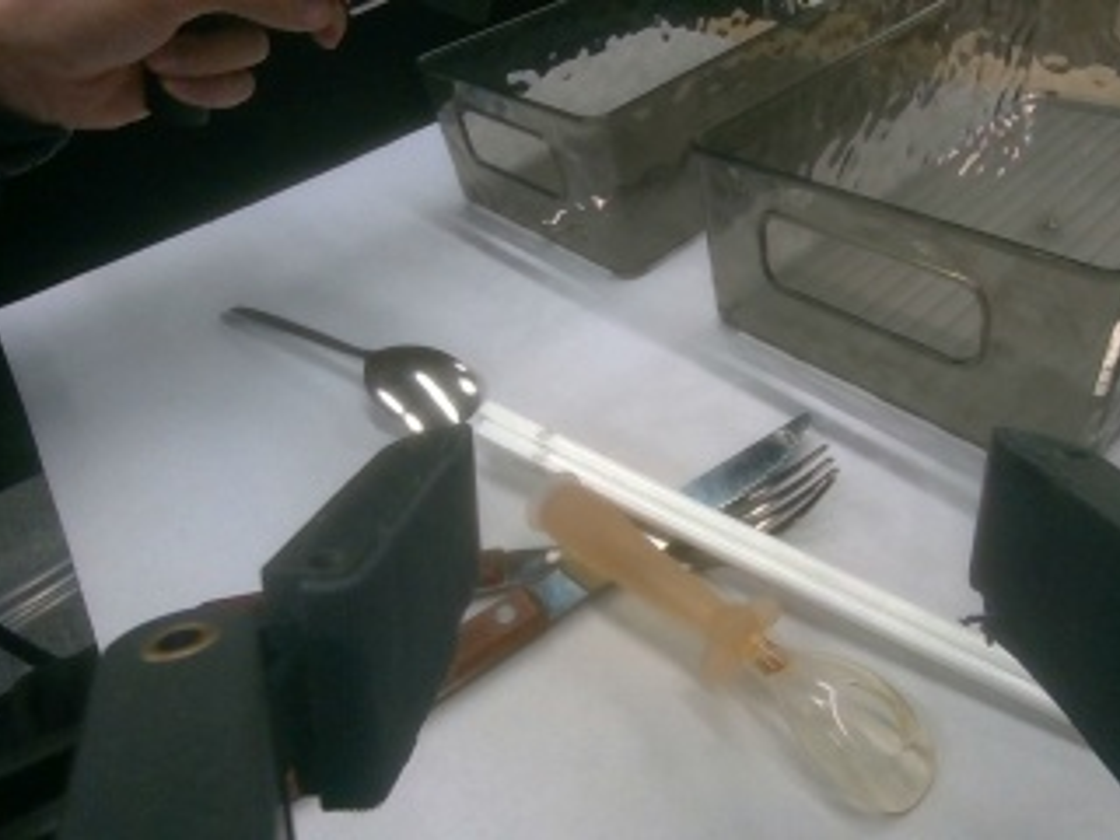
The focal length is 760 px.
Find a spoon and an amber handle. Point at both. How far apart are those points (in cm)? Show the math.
Spoon: at (855, 726), depth ≈ 18.2 cm
Amber handle: at (512, 621), depth ≈ 21.2 cm
Difference in the image plane ≈ 8.9 cm
Depth difference = 21.2 - 18.2 = 3.0 cm
Distance = √(difference in the image plane² + depth difference²) = √(8.9² + 3.0²) = 9.4 cm
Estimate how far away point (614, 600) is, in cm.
22.5
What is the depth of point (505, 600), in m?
0.217
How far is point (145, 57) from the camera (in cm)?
28.7
